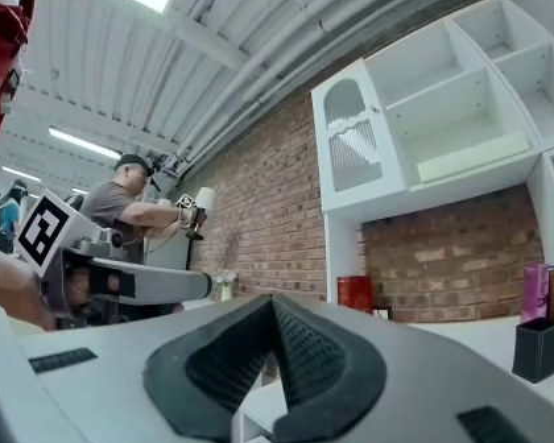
The depth of the spot at pixel (x=348, y=123) is 0.71 m.
The depth of the spot at pixel (x=297, y=284) is 1.18 m.
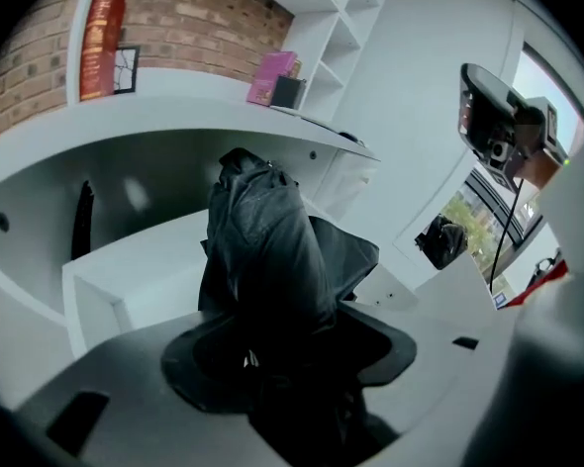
The depth of the umbrella at (x=266, y=245) is 0.09 m.
The depth of the spot at pixel (x=325, y=105) is 0.68 m.
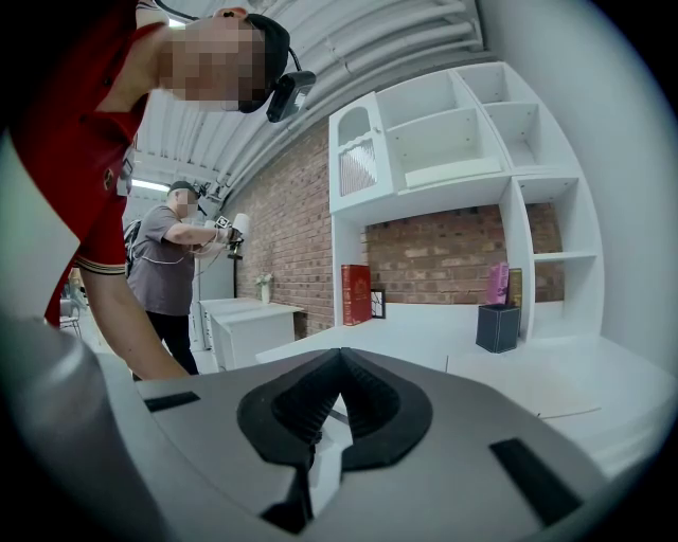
The depth of the spot at pixel (x=349, y=129) is 0.67 m.
The depth of the red book at (x=355, y=294) is 0.72 m.
